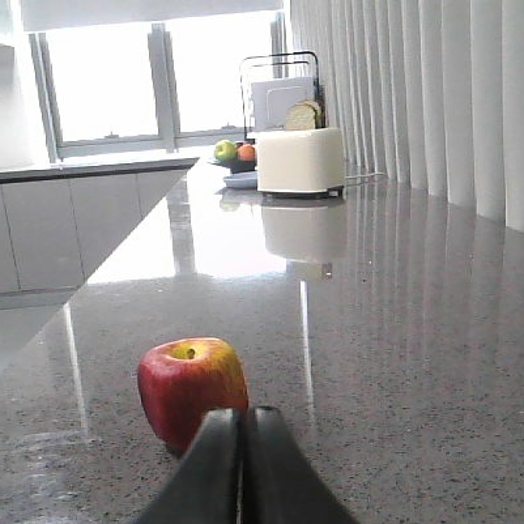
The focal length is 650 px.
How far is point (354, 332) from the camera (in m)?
0.61
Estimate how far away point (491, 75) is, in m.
1.07
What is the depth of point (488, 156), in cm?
114.6
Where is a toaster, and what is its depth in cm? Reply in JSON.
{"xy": [299, 163], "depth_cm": 163.6}
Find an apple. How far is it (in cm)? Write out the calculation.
Pixel: (184, 384)
Edge pixels: (146, 415), (237, 354)
Apparent size = √((237 - 146)² + (415 - 354)²) = 110 px
Real size ≈ 7.1 cm
Distance = focal length × real size / apparent size = 650 × 7.1 / 110 = 42.0 cm
